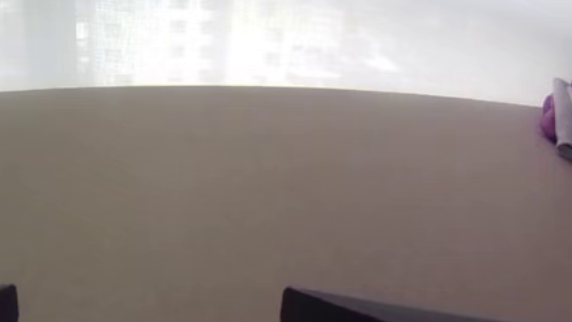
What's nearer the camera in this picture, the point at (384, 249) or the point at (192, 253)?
the point at (192, 253)
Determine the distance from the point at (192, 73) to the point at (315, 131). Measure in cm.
27.8 centimeters
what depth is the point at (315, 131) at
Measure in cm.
50.8 centimeters
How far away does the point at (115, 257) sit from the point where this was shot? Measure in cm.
27.6 centimeters
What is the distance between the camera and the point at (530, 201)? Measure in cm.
46.9 centimeters
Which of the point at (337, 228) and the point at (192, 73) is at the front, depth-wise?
the point at (337, 228)
